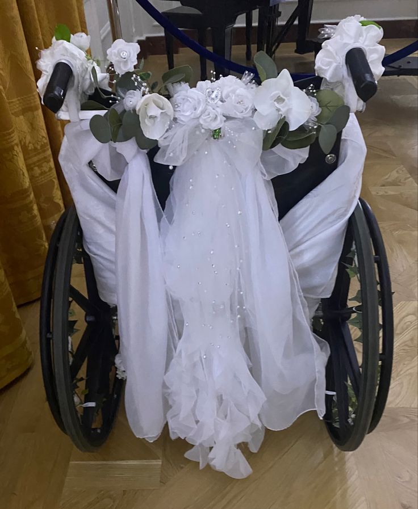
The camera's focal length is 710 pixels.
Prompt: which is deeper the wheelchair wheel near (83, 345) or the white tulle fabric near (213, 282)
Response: The wheelchair wheel.

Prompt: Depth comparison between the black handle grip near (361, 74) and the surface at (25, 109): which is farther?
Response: The surface at (25, 109).

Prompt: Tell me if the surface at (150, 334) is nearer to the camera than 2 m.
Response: Yes.

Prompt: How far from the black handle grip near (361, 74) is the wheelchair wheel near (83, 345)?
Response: 0.734 m.

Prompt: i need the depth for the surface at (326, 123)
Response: 1.071 m.

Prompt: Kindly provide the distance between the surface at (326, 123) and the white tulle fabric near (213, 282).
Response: 0.307 m.

